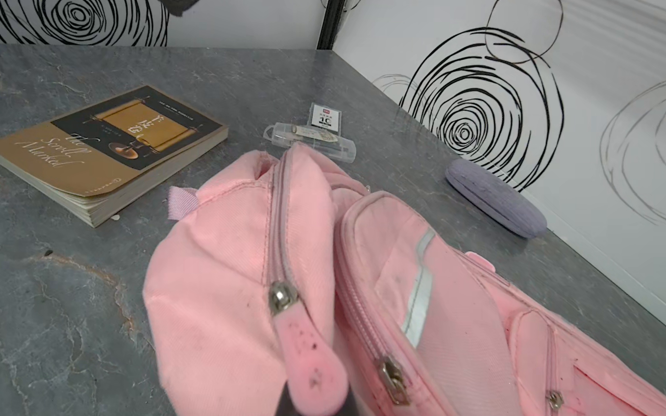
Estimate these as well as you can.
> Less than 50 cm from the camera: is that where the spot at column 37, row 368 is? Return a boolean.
true
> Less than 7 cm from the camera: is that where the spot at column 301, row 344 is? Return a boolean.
false
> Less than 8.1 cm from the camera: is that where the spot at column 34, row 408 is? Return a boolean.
false
